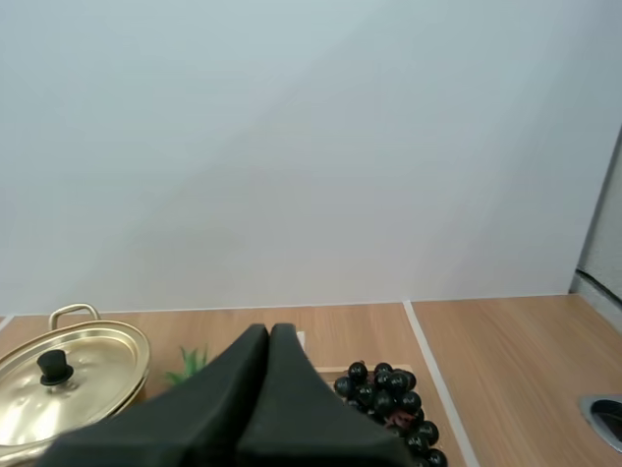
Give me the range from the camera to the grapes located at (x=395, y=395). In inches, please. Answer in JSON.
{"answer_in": 14.4}
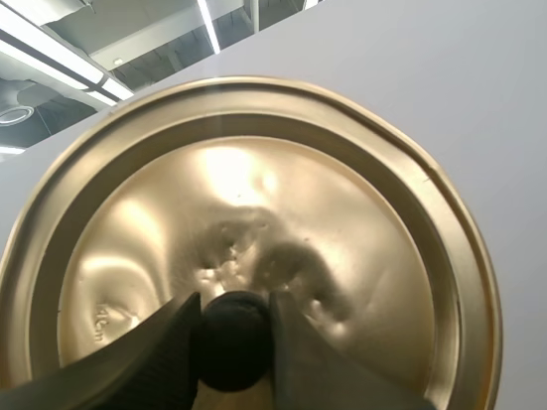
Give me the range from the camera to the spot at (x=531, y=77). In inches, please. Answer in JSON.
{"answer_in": 15.4}
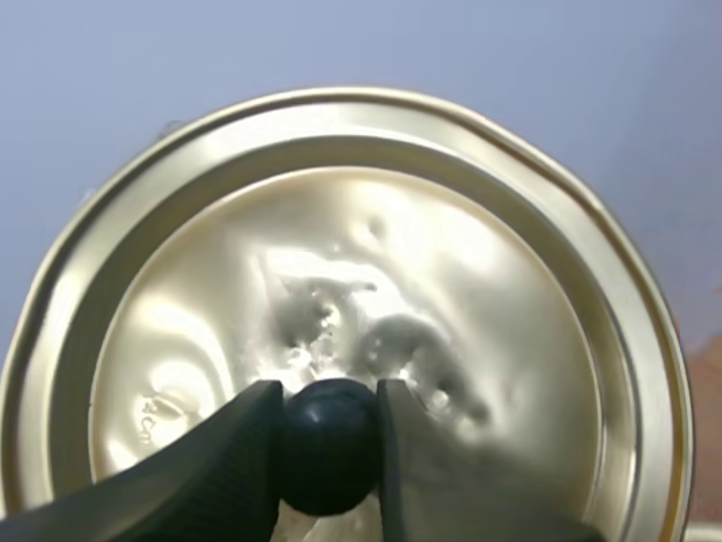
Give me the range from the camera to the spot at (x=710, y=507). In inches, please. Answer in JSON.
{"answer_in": 16.9}
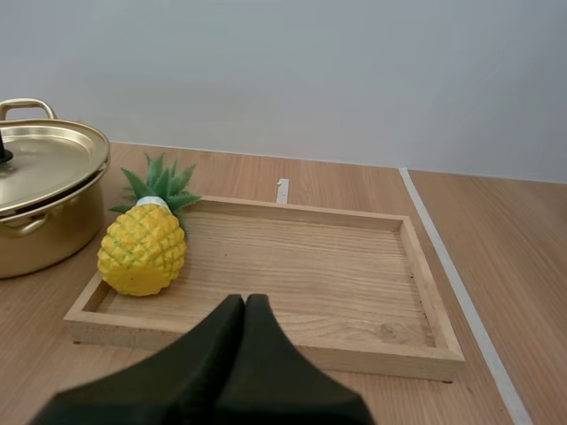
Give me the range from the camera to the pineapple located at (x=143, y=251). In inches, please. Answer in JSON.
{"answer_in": 8.9}
